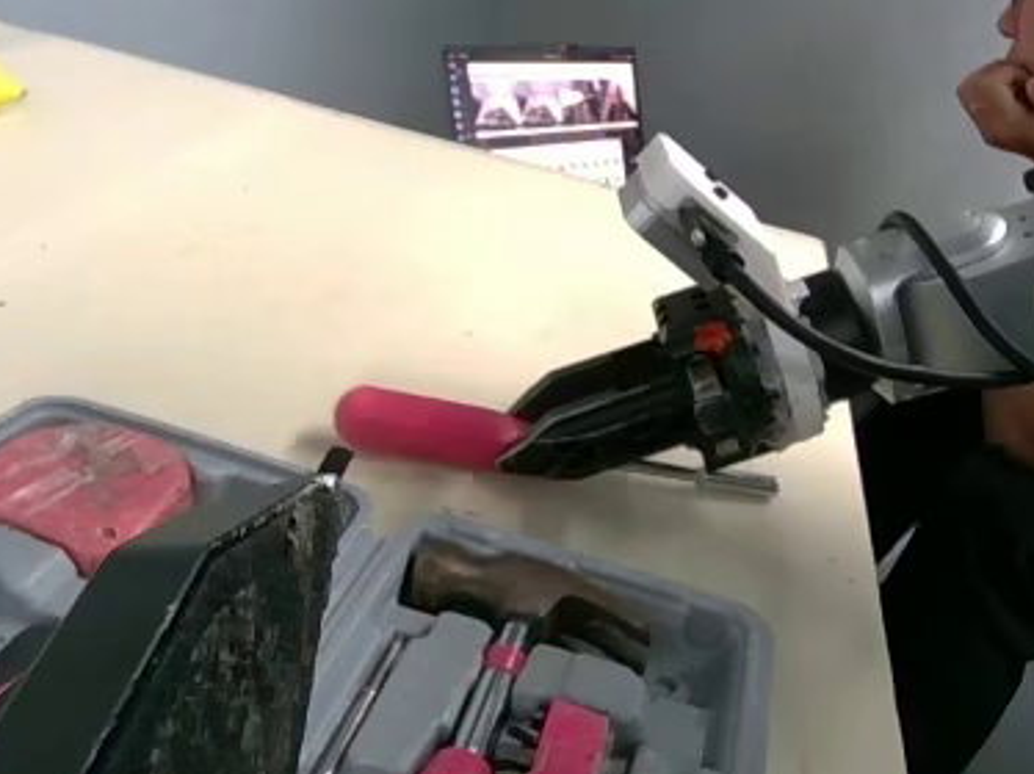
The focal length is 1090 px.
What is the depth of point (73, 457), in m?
0.315
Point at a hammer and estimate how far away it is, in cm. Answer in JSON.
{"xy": [454, 576], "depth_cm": 31.5}
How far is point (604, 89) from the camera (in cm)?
112.7
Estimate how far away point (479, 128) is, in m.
1.038
